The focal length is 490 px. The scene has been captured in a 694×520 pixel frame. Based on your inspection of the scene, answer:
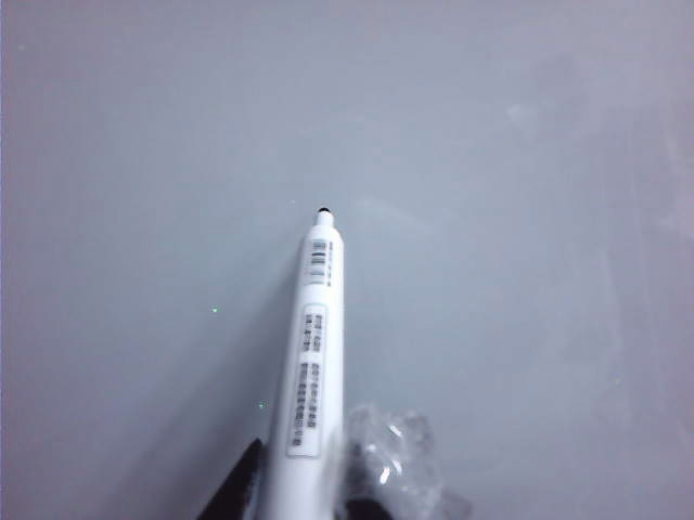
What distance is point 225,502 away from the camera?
81mm

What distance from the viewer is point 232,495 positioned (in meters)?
0.08
